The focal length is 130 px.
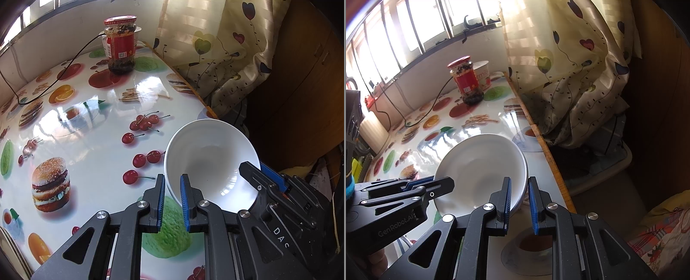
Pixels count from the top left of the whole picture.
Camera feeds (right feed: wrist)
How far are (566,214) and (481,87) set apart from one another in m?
0.411

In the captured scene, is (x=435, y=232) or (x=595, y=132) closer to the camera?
(x=435, y=232)

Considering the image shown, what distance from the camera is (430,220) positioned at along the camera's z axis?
0.508 feet

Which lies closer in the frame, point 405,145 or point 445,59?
point 405,145

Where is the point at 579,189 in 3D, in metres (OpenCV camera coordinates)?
(0.248, 0.173, 0.464)

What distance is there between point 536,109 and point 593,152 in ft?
0.973

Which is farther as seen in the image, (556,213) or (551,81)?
(551,81)

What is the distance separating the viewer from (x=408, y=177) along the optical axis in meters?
0.221

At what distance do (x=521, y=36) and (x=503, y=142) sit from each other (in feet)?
1.165

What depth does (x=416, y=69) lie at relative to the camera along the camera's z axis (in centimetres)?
37.2

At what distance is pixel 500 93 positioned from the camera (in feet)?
1.157

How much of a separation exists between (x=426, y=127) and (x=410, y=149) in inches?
3.58

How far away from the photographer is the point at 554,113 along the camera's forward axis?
1.290 feet

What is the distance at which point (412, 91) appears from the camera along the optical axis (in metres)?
0.433

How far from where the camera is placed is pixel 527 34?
27.4 centimetres

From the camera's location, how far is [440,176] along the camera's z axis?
139mm

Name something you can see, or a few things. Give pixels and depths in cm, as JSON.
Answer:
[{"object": "bowl", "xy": [479, 168], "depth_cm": 16.5}, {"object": "white cup", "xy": [483, 73], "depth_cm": 35.5}]

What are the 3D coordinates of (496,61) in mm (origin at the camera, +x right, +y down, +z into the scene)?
(-87, -351, 462)
